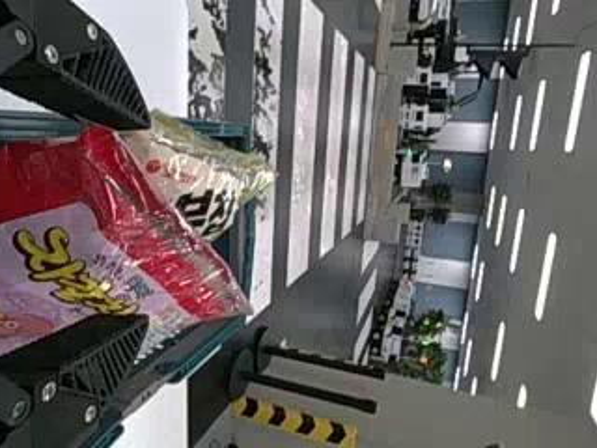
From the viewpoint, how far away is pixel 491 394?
815.8cm

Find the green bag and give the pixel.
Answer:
(208, 183)

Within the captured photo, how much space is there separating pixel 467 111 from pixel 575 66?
8447mm

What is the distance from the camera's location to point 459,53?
10.490 m

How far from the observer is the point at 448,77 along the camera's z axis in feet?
30.591

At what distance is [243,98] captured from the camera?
224.8cm

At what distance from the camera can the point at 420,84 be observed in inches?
331.35

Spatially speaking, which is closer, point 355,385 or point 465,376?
point 355,385

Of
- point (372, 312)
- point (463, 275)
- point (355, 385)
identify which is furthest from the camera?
point (463, 275)

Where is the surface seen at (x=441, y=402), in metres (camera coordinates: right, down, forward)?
(0.964, 1.208, 2.748)

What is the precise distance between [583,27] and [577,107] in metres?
1.177

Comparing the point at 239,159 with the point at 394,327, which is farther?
the point at 394,327

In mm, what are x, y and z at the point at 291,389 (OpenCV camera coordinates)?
(-41, 994, 2433)

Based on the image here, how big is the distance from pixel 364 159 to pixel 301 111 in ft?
9.537

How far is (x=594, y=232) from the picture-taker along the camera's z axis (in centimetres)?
427.5

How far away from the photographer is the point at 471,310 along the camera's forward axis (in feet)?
40.969

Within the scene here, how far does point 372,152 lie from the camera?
6371 mm

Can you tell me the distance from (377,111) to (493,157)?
7719 millimetres
